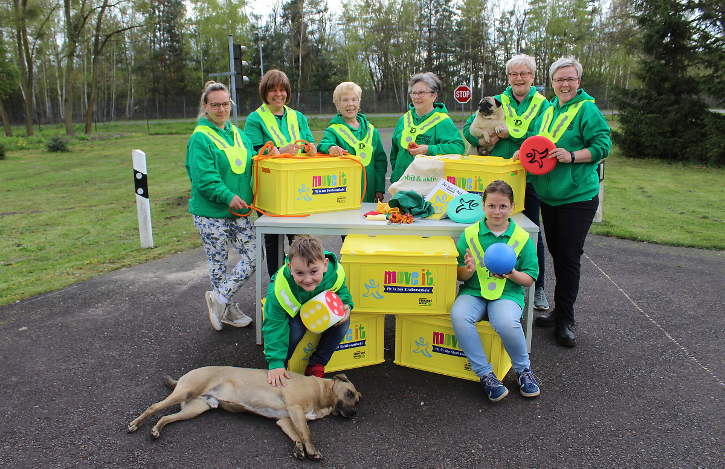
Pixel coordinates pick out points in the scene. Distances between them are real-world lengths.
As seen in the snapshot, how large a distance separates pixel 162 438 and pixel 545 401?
7.63 feet

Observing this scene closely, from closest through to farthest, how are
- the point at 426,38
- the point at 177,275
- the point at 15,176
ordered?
the point at 177,275, the point at 15,176, the point at 426,38

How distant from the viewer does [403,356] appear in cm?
366

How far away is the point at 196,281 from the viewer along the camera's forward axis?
5398 mm

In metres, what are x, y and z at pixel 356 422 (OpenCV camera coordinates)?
(-0.04, 1.13, 2.97)

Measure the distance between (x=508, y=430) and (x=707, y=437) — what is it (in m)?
1.07

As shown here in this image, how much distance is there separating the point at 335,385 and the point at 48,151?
21.6 m

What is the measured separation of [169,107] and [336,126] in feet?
134

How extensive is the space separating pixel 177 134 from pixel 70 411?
28.4m

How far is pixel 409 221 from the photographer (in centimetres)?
371

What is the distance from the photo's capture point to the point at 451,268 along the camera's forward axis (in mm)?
3346

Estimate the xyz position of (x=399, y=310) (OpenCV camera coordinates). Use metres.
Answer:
(0.26, 0.53, 3.45)

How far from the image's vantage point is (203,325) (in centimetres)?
433

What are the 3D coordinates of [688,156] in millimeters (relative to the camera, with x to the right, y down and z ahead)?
(9620, -2318, 14625)

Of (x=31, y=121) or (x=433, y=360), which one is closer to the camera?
(x=433, y=360)

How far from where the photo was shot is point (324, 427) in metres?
2.92

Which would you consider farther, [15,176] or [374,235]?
[15,176]

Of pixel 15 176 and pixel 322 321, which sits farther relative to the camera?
pixel 15 176

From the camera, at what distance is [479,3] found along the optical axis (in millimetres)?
46906

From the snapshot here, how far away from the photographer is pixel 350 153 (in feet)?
14.3

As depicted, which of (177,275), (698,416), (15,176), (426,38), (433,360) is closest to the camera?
(698,416)

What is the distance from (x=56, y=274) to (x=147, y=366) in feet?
9.37

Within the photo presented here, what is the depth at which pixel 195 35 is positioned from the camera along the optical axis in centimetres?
4938
